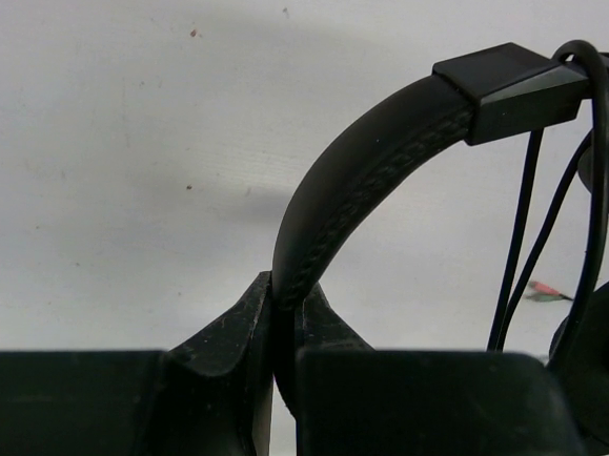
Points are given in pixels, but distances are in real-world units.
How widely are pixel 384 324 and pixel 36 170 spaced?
35.8 centimetres

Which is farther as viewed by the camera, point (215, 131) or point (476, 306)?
point (476, 306)

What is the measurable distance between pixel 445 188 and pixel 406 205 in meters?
0.046

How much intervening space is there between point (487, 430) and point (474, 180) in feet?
1.443

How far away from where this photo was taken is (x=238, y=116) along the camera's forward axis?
391 mm

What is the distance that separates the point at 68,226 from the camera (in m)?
0.370

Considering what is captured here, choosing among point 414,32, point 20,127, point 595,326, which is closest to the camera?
point 595,326

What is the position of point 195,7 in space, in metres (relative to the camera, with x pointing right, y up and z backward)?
(-0.100, 0.202, -0.381)

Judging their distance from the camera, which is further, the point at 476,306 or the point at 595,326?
the point at 476,306

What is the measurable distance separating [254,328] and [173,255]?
0.314m

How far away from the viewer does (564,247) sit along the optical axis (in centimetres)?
45.2

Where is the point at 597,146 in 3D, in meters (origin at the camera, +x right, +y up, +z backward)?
(0.067, 0.018, -0.093)

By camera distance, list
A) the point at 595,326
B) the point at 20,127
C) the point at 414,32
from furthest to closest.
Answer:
the point at 414,32
the point at 20,127
the point at 595,326

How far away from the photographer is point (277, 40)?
394 millimetres

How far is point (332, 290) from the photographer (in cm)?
41.2

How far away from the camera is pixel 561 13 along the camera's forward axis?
0.440 metres

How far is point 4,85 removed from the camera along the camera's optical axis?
35.8 centimetres

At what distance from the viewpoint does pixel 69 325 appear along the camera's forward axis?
1.224 feet

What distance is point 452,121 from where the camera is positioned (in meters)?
0.089

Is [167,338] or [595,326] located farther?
[167,338]

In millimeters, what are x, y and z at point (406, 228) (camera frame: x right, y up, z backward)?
(104, -1, -422)

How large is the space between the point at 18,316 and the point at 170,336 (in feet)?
0.442

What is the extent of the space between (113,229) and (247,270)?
0.129 metres
